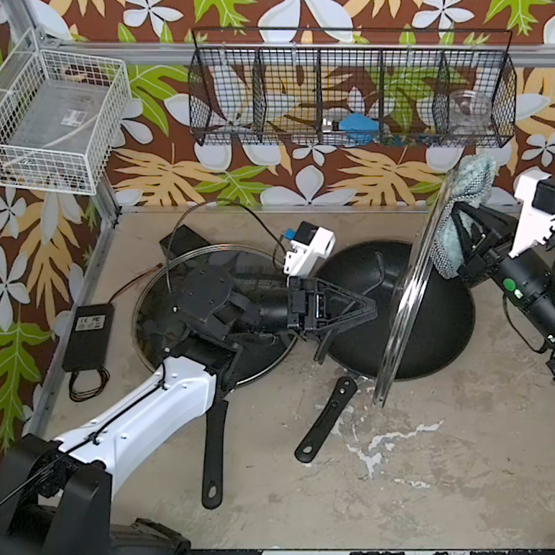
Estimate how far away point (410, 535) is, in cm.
80.4
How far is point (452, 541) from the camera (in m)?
0.799
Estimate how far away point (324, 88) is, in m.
0.990
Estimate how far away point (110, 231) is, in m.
1.249
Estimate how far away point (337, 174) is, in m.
1.193
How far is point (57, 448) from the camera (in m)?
0.454
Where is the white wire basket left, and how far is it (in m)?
(53, 122), 0.873 m
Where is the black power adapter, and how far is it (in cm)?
(90, 339), 100.0 cm
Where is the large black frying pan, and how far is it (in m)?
(223, 309), 0.580 m
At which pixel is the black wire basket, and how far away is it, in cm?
(324, 89), 99.3 cm
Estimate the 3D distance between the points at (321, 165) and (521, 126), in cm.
43.3
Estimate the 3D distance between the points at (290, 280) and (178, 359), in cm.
15.8
